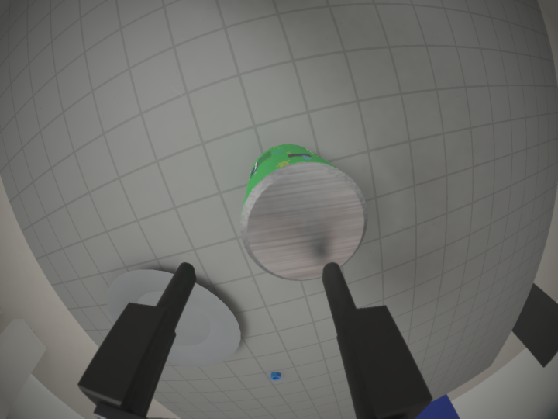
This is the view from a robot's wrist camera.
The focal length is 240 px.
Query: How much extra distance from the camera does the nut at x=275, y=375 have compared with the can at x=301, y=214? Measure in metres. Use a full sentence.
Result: The nut at x=275, y=375 is farther from the camera than the can at x=301, y=214 by 0.209 m.
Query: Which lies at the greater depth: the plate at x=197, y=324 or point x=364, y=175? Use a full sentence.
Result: Of the plate at x=197, y=324 and point x=364, y=175, the more remote from the camera is the plate at x=197, y=324.
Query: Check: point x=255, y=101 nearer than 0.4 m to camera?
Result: Yep.
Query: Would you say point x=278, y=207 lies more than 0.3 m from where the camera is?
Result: Nope.
